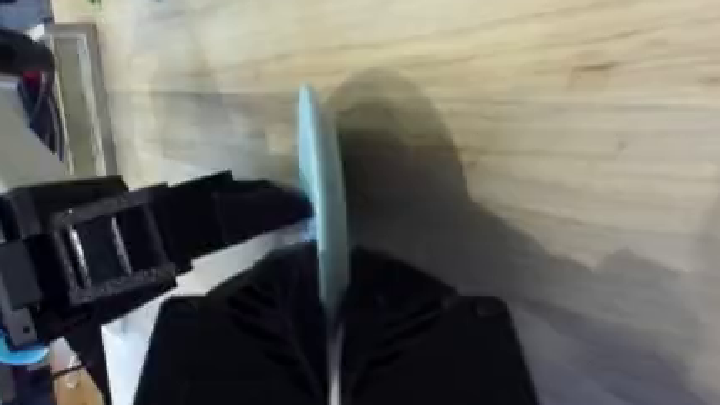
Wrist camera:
What's the z-distance of the surface at <601, 142> from the camera?
0.16 metres.

Find the real distance, not the image one, between the surface at <605, 328> and the surface at <554, 135>.
0.05 metres.

By what amount is the surface at <319, 54> deeper than the surface at <638, 150>?
0.10 metres.

